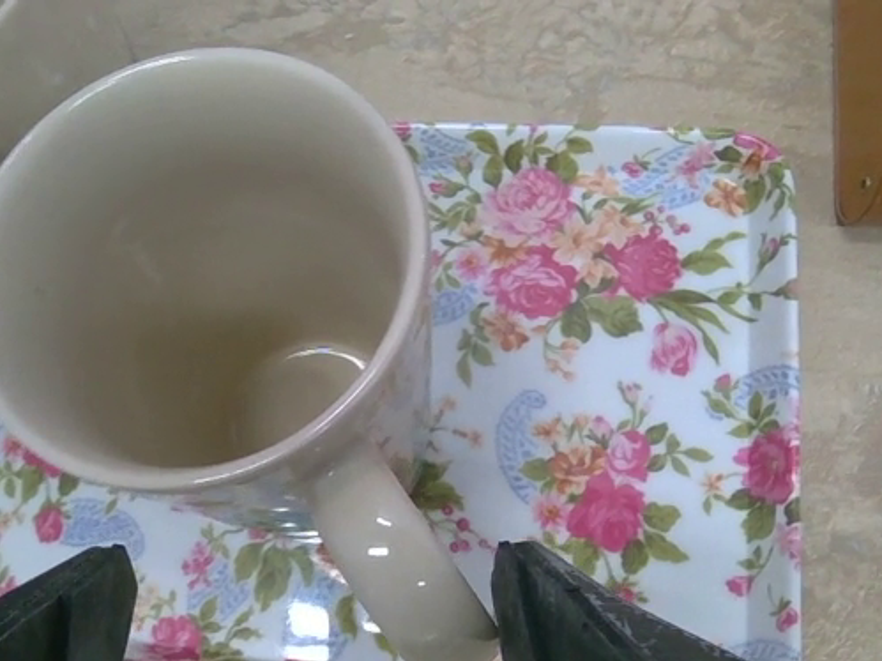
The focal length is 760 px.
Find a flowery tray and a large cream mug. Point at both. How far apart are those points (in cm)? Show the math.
Flowery tray: at (615, 379), depth ~ 26.2 cm
Large cream mug: at (184, 239), depth ~ 19.6 cm
Offset across the image ~ 13.8 cm
Depth offset = 26.2 - 19.6 = 6.6 cm
Distance = sqrt(offset across the image**2 + depth offset**2) = sqrt(13.8**2 + 6.6**2) = 15.3 cm
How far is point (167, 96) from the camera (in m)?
0.159
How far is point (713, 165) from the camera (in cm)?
27.4
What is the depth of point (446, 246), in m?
0.287
